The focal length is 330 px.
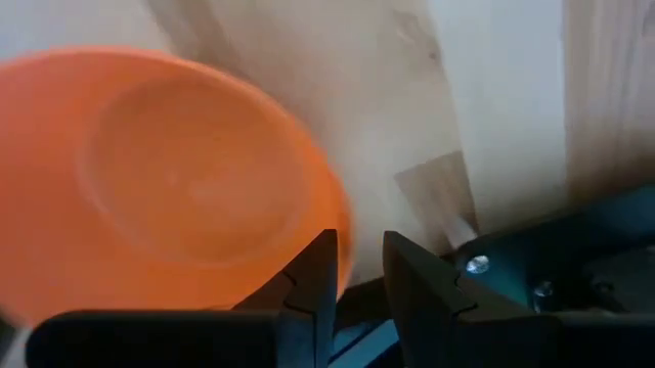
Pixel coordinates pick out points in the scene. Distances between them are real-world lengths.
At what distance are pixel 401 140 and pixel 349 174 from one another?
0.03m

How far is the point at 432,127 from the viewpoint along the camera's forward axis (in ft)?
0.47

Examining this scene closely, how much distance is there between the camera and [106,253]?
141 millimetres

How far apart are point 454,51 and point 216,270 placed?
14.0 centimetres

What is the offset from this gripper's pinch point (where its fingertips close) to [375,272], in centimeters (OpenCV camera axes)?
(1.4, 3.0, 7.6)

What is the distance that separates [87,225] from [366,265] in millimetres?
132

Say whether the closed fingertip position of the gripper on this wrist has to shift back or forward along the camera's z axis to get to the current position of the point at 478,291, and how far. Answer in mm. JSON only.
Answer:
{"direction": "back", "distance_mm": 43}

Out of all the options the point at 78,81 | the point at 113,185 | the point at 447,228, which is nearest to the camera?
the point at 78,81

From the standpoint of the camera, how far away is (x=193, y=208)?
5.79 inches

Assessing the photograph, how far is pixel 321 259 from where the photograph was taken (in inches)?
3.23

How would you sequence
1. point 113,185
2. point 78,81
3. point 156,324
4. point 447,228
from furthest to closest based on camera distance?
1. point 447,228
2. point 113,185
3. point 78,81
4. point 156,324

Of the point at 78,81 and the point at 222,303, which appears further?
the point at 222,303

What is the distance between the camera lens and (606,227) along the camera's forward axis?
0.491 ft

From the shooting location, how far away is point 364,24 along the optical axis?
0.400ft

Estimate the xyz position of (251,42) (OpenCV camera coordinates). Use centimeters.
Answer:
(-3.0, -5.4, 12.3)

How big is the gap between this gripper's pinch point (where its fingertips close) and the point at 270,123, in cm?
6.1

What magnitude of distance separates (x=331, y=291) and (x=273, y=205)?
0.07m

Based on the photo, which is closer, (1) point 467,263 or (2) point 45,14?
(2) point 45,14

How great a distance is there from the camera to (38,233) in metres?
0.12

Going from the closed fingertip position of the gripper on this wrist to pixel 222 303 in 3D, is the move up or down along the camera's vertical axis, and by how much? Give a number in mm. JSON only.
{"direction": "down", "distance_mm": 33}

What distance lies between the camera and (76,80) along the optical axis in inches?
4.35

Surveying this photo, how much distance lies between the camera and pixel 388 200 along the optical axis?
0.16 m

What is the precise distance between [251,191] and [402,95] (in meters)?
0.08

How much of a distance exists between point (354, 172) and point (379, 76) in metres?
0.04

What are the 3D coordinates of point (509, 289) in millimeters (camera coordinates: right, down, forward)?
(85, 50, 158)

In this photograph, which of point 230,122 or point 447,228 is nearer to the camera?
point 230,122

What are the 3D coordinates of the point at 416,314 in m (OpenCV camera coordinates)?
(0.020, 0.030, 0.076)
